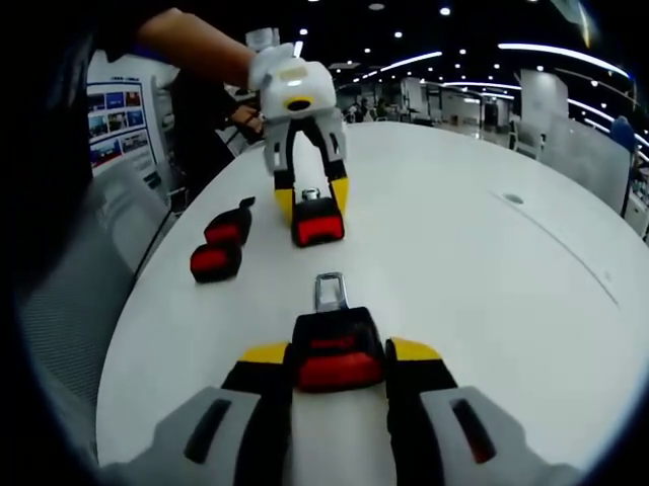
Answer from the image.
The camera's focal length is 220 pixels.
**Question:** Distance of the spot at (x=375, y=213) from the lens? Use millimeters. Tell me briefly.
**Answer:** From the lens, the spot at (x=375, y=213) is about 263 millimeters away.

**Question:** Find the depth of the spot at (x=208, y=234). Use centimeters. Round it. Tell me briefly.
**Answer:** The camera sees the spot at (x=208, y=234) at a depth of 22 centimeters.

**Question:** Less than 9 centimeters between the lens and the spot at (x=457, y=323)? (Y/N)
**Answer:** N.

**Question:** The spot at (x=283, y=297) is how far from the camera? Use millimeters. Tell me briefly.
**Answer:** The spot at (x=283, y=297) sits 170 millimeters from the camera.

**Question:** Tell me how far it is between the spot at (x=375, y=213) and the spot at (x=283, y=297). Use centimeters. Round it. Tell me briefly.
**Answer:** Between the spot at (x=375, y=213) and the spot at (x=283, y=297), the distance is 16 centimeters.

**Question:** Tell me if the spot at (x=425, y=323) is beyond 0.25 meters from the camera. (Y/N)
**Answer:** N.

